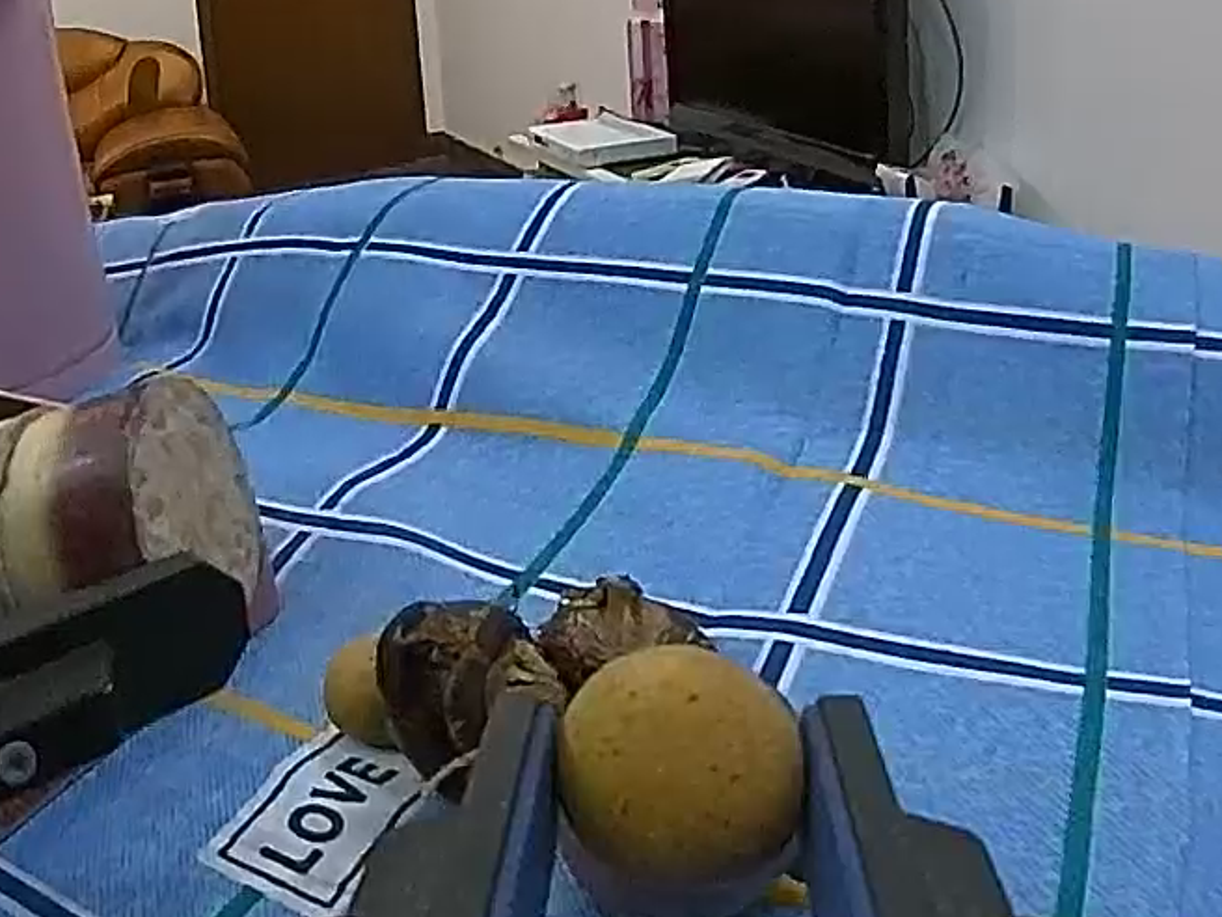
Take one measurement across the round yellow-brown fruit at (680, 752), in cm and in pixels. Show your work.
Real size ~ 2.4 cm
Edges: (680, 645), (680, 878)
Size in the image = 878 - 645 = 233 px
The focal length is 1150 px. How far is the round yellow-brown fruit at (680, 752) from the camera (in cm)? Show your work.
Depth = focal length * real size / size in the image = 1150 * 2.4 / 233 = 11.8 cm
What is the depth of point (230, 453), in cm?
15.0
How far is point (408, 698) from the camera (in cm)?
22.6
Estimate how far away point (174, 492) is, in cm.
13.6
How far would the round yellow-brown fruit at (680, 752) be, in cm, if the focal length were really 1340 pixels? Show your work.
Depth = focal length * real size / size in the image = 1340 * 2.4 / 233 = 13.8 cm
